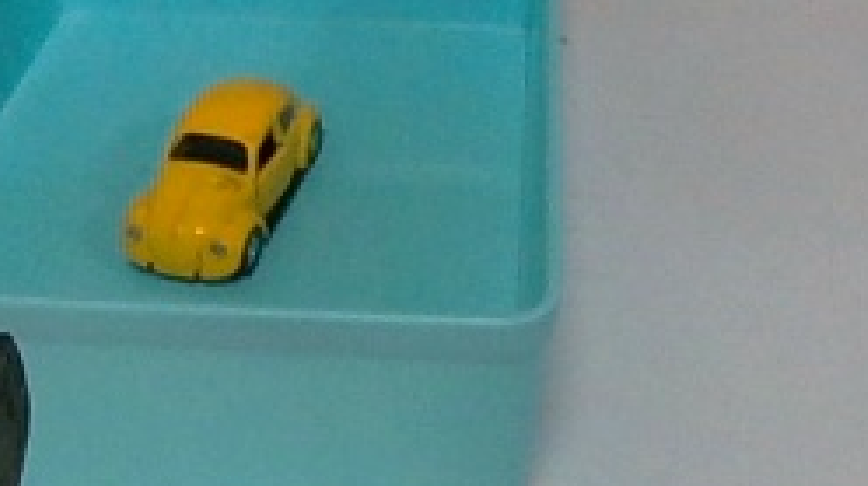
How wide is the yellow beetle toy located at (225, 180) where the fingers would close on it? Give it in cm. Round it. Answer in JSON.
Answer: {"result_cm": 4}
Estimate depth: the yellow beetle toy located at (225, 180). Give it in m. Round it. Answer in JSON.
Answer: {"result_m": 0.48}
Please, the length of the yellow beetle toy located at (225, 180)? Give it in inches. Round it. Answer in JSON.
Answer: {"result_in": 3}
